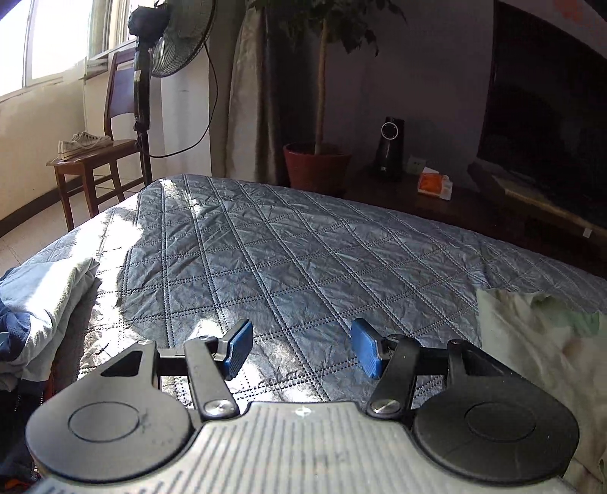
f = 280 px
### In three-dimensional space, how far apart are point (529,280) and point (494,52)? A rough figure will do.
approximately 84 centimeters

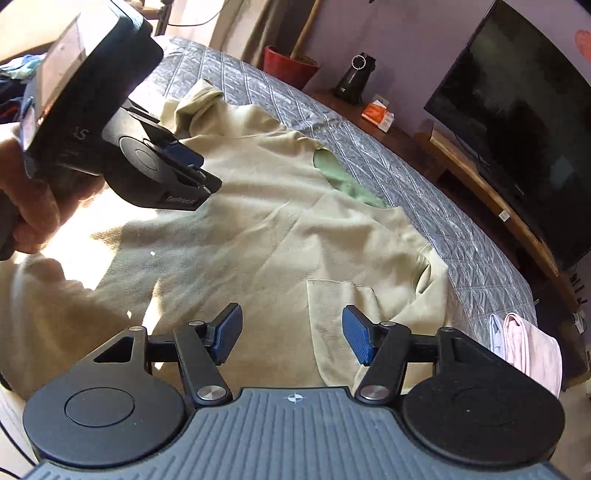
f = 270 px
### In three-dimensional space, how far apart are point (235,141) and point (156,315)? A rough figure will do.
approximately 25 centimeters

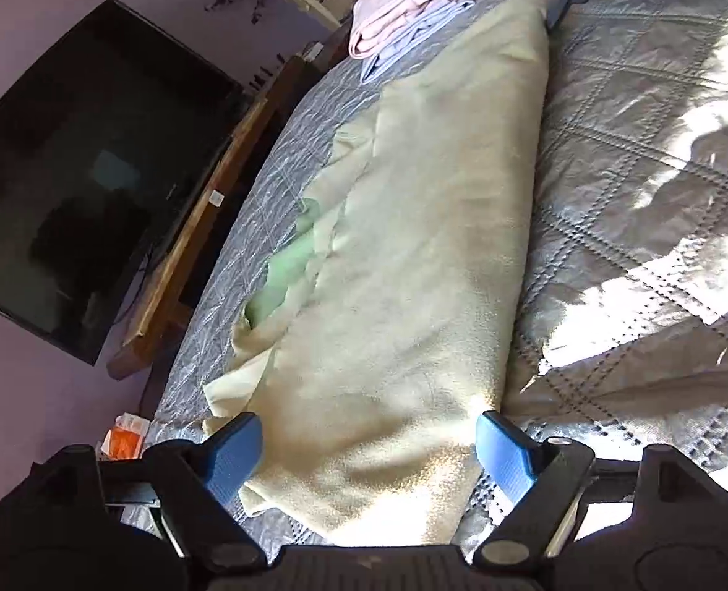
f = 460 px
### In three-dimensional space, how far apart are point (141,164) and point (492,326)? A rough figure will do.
approximately 128 centimeters

